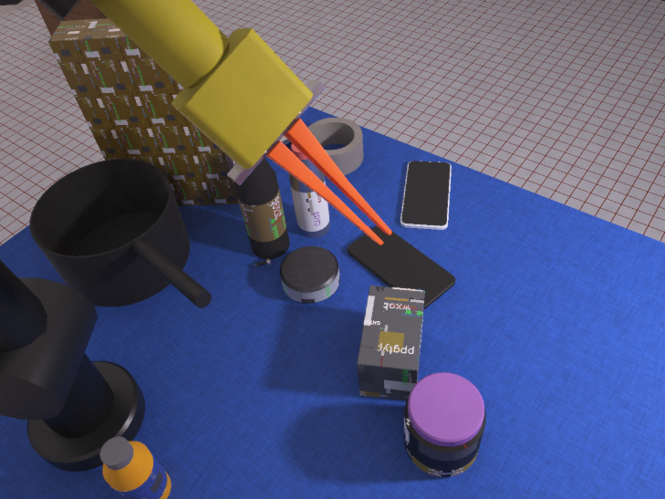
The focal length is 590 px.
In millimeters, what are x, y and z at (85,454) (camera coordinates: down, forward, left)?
(237, 686, 286)

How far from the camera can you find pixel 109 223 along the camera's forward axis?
982mm

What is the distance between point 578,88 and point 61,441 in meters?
2.318

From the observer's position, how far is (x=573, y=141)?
2187 mm

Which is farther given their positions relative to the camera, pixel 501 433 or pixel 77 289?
pixel 77 289

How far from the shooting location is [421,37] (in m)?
2.747

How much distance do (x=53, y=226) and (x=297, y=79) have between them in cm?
65.9

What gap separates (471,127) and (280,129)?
203.3 centimetres

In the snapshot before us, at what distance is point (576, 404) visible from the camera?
2.341 feet

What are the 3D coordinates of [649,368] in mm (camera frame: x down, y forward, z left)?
(148, 737, -396)

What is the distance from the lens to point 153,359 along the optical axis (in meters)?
0.804

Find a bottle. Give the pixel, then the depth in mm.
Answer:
(135,473), 613 mm

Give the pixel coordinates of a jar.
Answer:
[443, 424]

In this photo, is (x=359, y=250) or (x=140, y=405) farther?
(x=359, y=250)

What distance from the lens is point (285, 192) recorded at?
1.003 m

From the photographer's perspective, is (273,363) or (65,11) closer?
(65,11)

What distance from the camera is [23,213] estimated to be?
2.169 m

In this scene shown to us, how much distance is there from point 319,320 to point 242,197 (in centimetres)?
20.1

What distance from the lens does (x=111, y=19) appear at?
33.8 centimetres

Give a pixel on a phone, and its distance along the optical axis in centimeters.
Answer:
[426, 195], 95.9 centimeters
